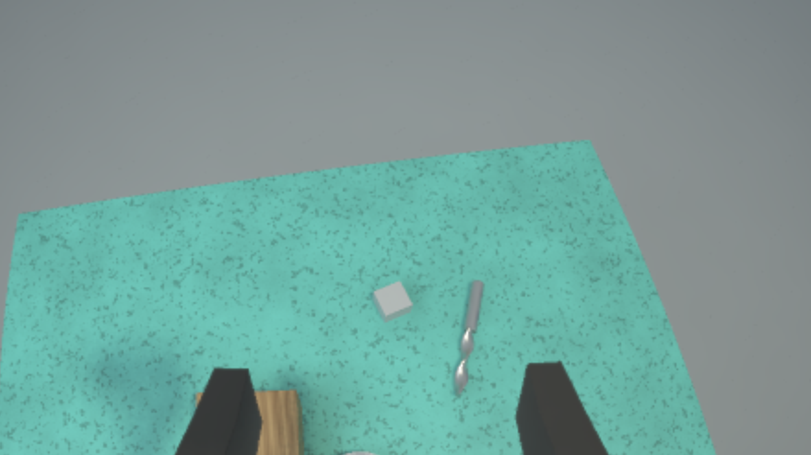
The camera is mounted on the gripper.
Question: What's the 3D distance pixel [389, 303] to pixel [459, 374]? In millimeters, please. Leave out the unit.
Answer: 84

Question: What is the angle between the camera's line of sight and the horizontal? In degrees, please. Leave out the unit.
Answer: 58

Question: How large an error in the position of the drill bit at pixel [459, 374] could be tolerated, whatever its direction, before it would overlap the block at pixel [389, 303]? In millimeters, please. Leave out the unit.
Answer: 47

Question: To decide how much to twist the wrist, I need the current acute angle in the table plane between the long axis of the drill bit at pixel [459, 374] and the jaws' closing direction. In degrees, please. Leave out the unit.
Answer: 76

